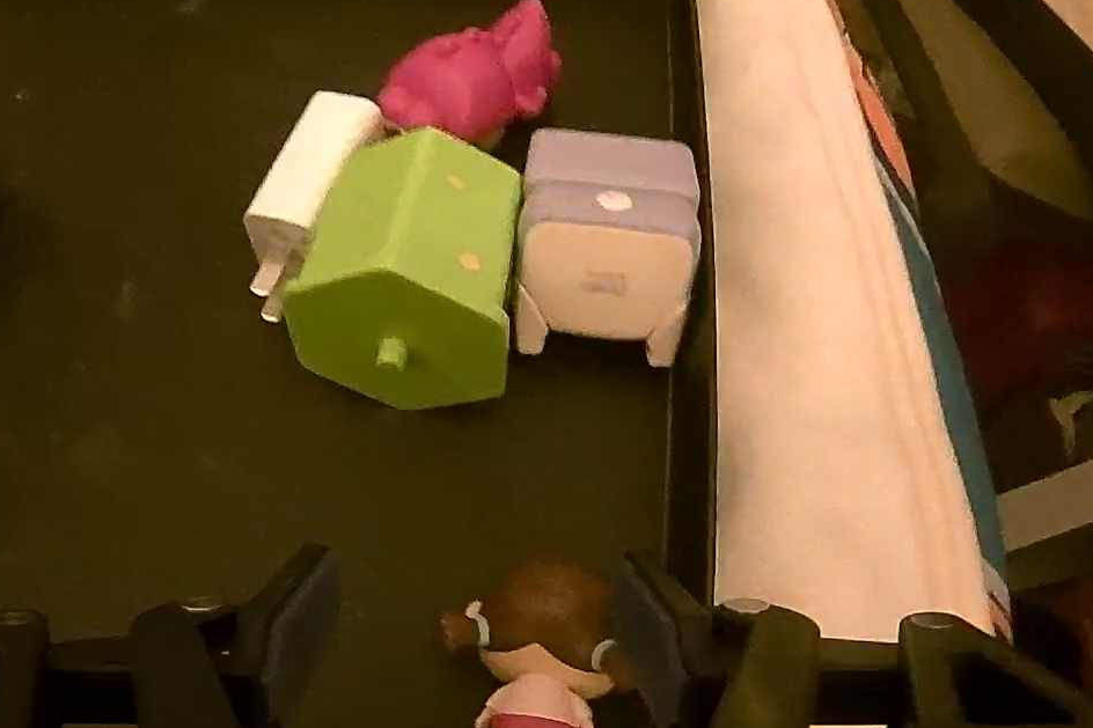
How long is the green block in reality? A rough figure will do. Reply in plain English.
Approximately 69 mm.
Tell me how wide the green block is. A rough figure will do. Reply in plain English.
About 47 mm, judging by the image.
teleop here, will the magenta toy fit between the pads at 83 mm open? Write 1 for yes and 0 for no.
1
